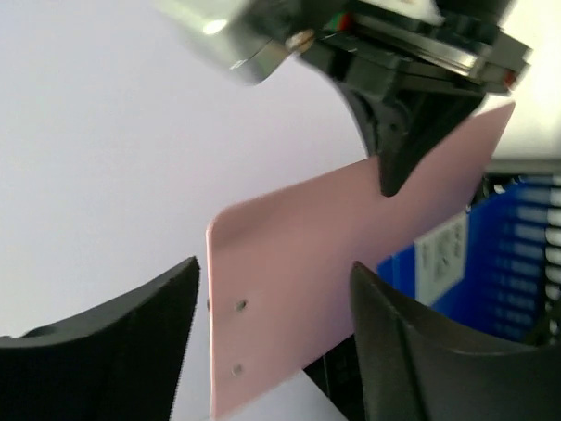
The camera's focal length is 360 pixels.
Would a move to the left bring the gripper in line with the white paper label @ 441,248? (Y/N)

N

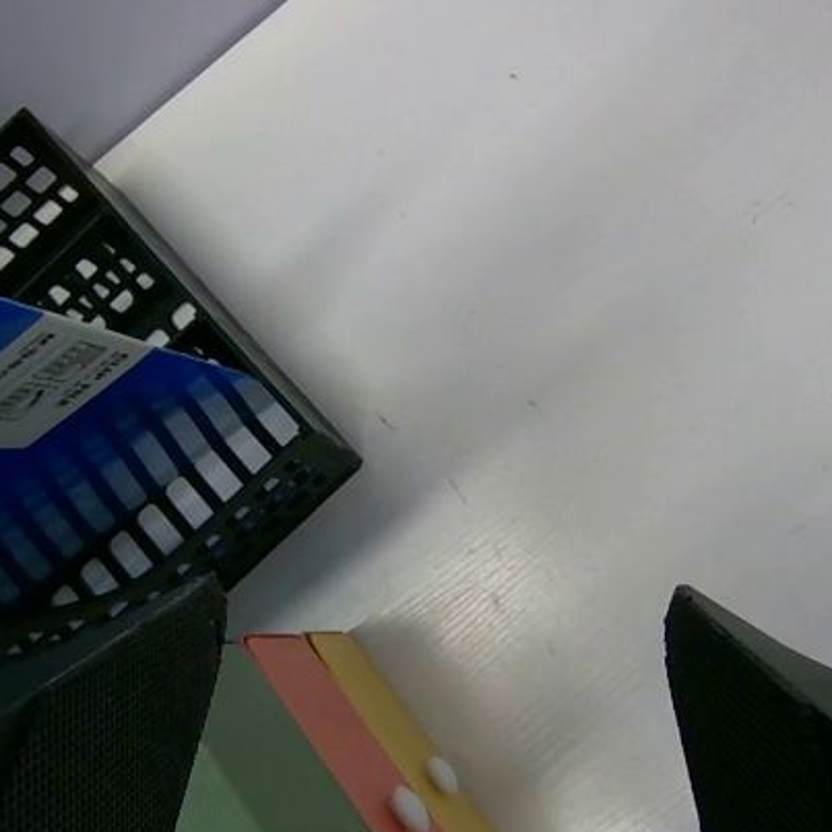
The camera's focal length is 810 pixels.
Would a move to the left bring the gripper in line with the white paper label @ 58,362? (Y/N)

Y

